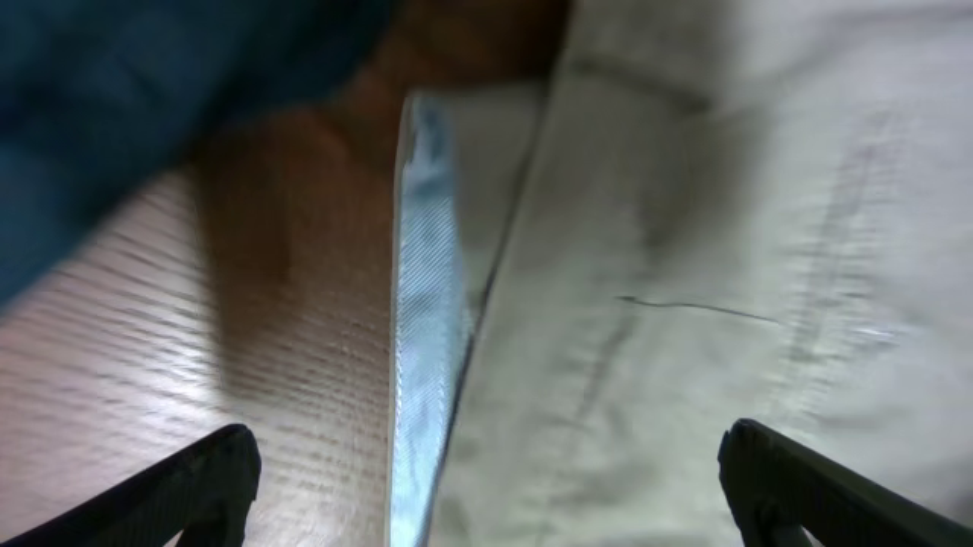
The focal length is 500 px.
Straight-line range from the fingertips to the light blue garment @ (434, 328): 0.050 meters.
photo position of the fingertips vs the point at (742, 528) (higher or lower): Higher.
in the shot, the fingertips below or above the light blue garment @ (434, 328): Below.
